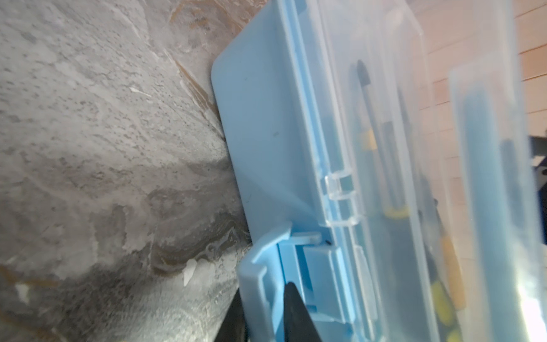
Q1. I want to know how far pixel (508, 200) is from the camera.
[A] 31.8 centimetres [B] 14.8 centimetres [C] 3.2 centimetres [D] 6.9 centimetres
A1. D

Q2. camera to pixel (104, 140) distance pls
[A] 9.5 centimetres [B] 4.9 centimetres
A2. A

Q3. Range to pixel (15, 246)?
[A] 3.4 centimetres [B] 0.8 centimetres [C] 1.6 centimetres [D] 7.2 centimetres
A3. D

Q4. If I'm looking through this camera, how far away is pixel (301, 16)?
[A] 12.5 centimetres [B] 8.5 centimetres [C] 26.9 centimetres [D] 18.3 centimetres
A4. B

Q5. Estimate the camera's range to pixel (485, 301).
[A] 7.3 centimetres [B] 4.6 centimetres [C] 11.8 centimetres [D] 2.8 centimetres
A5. A

